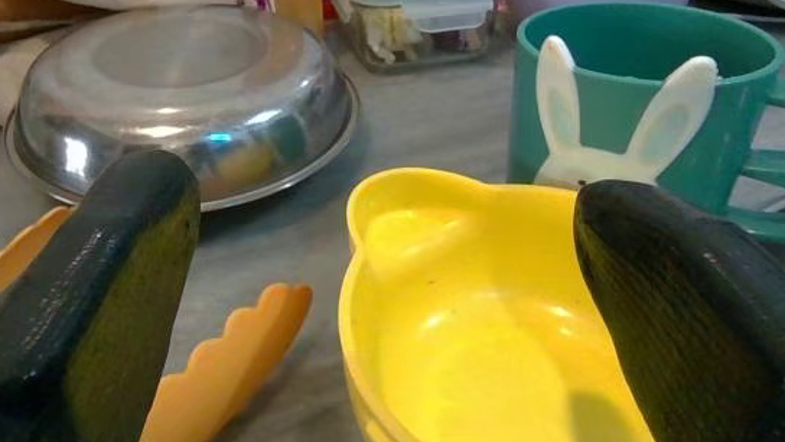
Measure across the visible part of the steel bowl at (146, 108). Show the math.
Actual span ≈ 15.6 cm
Edge pixels: (16, 108), (357, 108)
Span in the image = 357 - 16 = 341 px
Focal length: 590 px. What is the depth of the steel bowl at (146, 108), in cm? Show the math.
Depth = focal length × actual span / span in the image = 590 × 15.6 / 341 = 27.0 cm
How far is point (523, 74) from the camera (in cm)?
19.6
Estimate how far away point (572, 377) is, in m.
0.17
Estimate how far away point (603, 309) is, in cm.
9.3
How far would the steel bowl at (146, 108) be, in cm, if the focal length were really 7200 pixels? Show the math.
Depth = focal length × actual span / span in the image = 7200 × 15.6 / 341 = 329.4 cm
